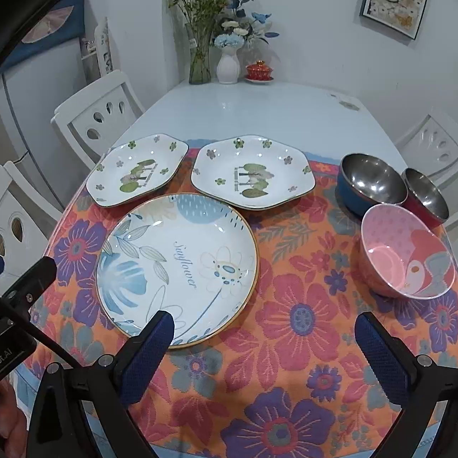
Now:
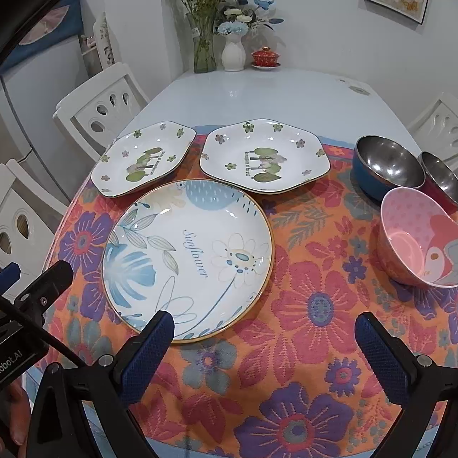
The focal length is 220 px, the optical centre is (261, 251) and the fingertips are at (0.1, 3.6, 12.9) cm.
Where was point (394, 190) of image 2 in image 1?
[375, 207]
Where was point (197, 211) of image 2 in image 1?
[187, 224]
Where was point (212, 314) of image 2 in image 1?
[200, 322]
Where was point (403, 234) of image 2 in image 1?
[384, 248]
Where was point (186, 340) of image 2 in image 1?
[176, 346]
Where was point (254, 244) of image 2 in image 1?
[241, 257]
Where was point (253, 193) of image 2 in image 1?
[241, 209]
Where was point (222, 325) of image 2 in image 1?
[209, 332]
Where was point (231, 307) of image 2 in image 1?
[218, 316]
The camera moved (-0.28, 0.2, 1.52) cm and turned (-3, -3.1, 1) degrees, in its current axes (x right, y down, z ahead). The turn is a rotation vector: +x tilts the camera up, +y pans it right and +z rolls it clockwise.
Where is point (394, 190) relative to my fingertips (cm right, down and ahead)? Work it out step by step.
Match in image 1: (375, 207)
Lens distortion: too large to triangulate
Depth: about 22.7 cm
Right of the camera: about 16.4 cm
Down from the camera: about -7.5 cm
From the fingertips = (right, down, depth) - fingertips = (16.4, -7.5, 22.7) - (0.1, 3.6, 12.9) = (16.3, -11.1, 9.8) cm
Would closing now pinch that exact spot? no
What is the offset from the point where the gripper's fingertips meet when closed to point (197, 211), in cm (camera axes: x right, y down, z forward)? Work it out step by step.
Match in image 1: (187, 224)
Lens distortion: small
Corrected for the turn = (187, 224) rotated by (3, 3.1, -1) degrees = (199, 214)
Disparity in y = 214 - 211 = 3 px, too small to triangulate
Depth: about 27.0 cm
Right of the camera: about -8.2 cm
Down from the camera: about -5.1 cm
From the fingertips = (right, down, depth) - fingertips = (-8.2, -5.1, 27.0) - (0.1, 3.6, 12.9) = (-8.3, -8.7, 14.1) cm
Would closing now pinch that exact spot? no
